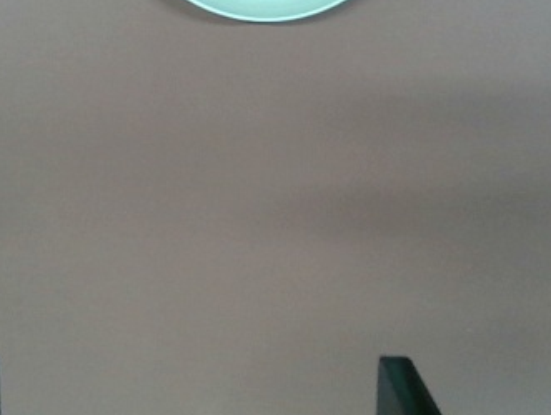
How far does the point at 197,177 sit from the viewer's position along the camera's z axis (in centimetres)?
52.2

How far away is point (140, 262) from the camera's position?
0.544 m

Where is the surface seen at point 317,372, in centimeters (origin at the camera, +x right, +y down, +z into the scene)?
(3.6, 14.5, 59.4)

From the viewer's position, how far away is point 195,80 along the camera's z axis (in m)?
0.494

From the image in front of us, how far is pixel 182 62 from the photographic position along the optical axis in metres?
0.488

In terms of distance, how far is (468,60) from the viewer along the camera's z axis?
507 millimetres

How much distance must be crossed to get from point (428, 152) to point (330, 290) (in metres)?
0.144

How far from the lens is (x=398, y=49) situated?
0.499 m

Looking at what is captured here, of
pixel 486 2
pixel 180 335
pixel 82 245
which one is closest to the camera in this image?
pixel 486 2

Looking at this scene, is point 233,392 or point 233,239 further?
point 233,392

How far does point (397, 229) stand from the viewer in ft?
1.811

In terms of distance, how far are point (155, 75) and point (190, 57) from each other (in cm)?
3.1

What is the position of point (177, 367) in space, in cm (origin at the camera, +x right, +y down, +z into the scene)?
(-8.7, 13.9, 58.1)

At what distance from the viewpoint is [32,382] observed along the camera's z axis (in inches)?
22.66

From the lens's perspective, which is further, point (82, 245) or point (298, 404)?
point (298, 404)

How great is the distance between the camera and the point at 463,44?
1.646ft

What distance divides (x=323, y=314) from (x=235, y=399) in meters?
0.113

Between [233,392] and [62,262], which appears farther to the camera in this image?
[233,392]

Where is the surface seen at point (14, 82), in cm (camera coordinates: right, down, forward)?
(-20.3, -9.7, 48.2)

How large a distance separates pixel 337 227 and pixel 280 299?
0.262 ft

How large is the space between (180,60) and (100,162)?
0.105m

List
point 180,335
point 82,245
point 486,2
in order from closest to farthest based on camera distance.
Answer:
1. point 486,2
2. point 82,245
3. point 180,335

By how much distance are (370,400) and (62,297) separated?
0.950 ft
